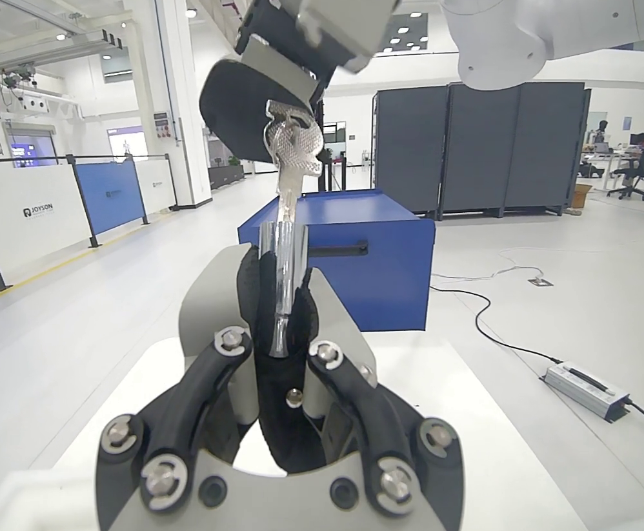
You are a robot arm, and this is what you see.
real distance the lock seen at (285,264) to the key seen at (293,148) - 0.05 meters
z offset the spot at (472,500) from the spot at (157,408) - 0.25 meters
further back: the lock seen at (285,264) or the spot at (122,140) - the spot at (122,140)
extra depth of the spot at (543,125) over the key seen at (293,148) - 3.70 meters
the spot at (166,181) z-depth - 5.69 meters
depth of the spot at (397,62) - 6.04 meters
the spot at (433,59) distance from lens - 6.06 meters
